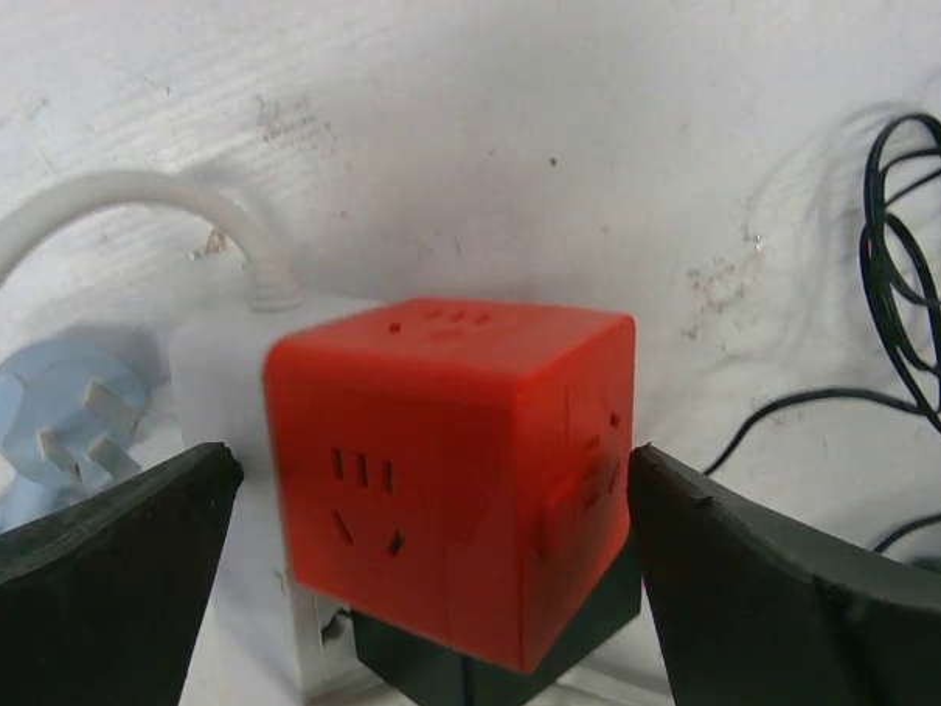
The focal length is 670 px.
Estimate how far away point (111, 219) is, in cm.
17.8
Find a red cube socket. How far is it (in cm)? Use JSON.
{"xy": [452, 402], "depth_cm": 11.5}
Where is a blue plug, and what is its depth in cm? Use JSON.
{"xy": [64, 399], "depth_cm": 16.6}
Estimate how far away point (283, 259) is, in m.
0.186
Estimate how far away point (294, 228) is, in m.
0.186
